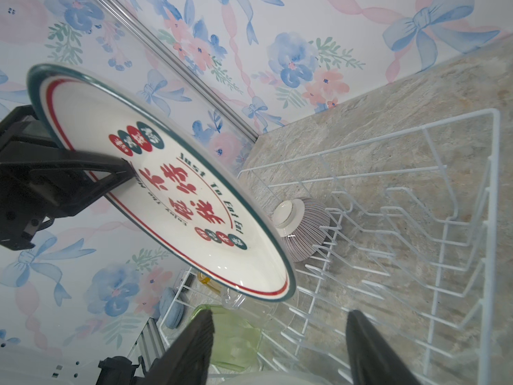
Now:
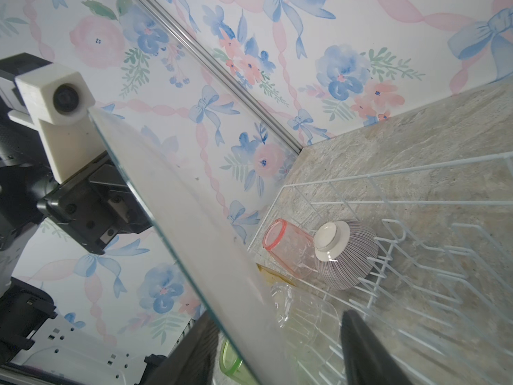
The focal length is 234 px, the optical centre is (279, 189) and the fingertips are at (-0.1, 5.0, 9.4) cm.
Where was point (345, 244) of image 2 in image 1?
[301, 218]
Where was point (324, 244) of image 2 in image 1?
[281, 221]
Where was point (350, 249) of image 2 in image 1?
[305, 222]
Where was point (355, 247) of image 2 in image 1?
[309, 220]
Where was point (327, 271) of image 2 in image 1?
[286, 246]
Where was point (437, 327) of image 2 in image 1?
[378, 279]
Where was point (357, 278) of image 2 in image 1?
[312, 247]
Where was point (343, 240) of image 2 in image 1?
[299, 215]
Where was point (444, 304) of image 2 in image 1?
[383, 259]
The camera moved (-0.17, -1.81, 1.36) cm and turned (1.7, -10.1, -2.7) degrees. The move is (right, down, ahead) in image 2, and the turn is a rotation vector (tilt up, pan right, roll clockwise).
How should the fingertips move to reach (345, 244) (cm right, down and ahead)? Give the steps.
In image 1: (301, 218)
Lens distortion: small, but non-square pixels can throw off triangulation
Depth by eye: about 34.2 cm
Right of the camera: about 9.7 cm
Down from the camera: about 7.6 cm
From the fingertips = (right, down, depth) - fingertips = (9.7, 7.6, 34.2) - (-0.1, 5.0, 9.4) = (9.8, 2.6, 24.8) cm
Between the fingers? no
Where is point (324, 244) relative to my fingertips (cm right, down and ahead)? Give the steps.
In image 1: (281, 221)
Lens distortion: small, but non-square pixels can throw off triangulation
Depth by eye: about 35.2 cm
Right of the camera: about 6.8 cm
Down from the camera: about 7.8 cm
From the fingertips = (right, down, depth) - fingertips = (6.8, 7.8, 35.2) - (-0.1, 5.0, 9.4) = (6.9, 2.8, 25.8) cm
Between the fingers? no
